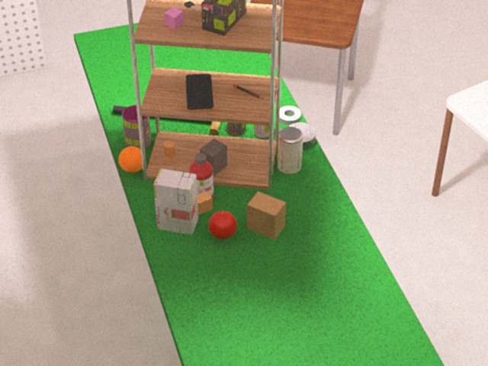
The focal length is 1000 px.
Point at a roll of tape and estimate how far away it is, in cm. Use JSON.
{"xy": [290, 112], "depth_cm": 292.5}
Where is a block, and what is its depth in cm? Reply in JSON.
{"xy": [216, 155], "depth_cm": 267.9}
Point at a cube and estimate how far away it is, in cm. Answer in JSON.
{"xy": [174, 17], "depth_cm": 242.1}
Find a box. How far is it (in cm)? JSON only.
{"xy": [222, 14], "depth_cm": 238.2}
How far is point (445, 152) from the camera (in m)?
3.69
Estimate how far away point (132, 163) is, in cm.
270.5
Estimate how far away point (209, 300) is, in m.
2.42
